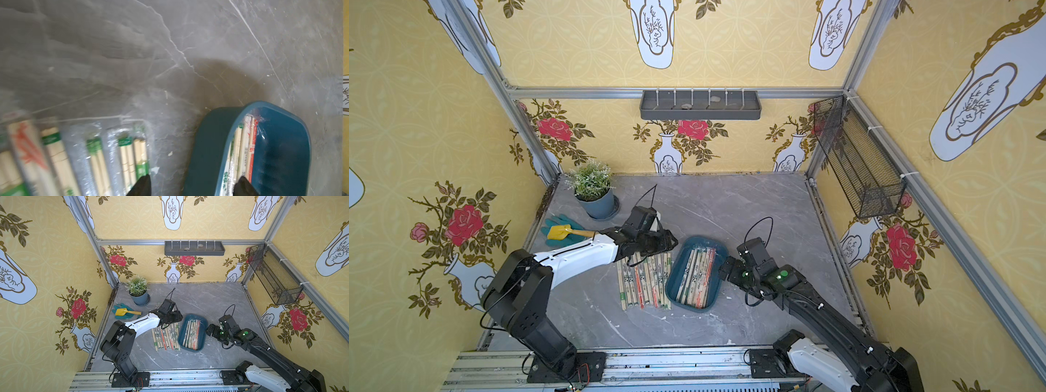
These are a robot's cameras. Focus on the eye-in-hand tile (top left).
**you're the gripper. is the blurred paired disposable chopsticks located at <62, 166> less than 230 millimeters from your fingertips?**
Yes

